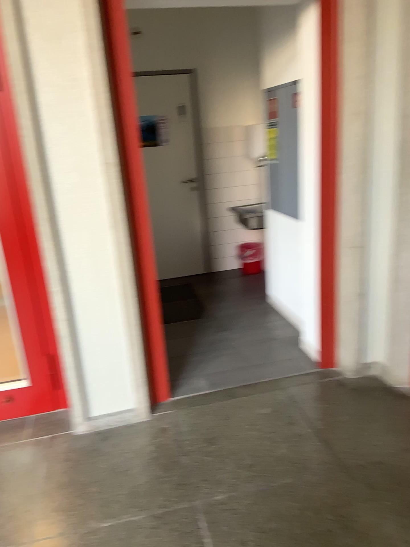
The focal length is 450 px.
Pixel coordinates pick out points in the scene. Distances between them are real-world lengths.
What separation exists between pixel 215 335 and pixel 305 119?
5.42 ft

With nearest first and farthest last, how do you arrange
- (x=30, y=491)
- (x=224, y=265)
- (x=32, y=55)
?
(x=32, y=55)
(x=30, y=491)
(x=224, y=265)

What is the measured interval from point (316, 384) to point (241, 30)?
3.45m

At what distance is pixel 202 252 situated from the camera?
16.1 feet

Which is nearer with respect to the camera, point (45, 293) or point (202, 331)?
point (45, 293)

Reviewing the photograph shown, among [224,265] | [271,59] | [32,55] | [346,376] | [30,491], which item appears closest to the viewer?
[32,55]

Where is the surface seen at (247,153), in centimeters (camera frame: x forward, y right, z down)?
(468, 43, -122)

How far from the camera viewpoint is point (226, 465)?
2094 millimetres

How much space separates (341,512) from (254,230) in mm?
3378

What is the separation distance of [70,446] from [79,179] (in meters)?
1.35

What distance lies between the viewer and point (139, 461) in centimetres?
217

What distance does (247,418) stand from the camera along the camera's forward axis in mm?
2424

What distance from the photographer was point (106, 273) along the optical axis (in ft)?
7.46

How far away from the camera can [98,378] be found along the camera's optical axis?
2.42 metres

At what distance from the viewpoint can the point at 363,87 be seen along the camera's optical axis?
2.30m

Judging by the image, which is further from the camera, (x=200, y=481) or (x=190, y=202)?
(x=190, y=202)

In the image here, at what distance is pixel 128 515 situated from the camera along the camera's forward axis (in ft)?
6.12

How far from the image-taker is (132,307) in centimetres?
233

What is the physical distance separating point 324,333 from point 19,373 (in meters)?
1.81

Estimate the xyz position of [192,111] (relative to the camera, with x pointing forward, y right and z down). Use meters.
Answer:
(4.47, -0.13, -1.59)

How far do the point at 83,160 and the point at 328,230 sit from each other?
140 centimetres

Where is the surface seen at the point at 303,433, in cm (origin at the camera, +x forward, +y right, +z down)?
(227, 49, 81)

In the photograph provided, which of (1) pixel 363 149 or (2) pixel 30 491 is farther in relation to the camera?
(1) pixel 363 149
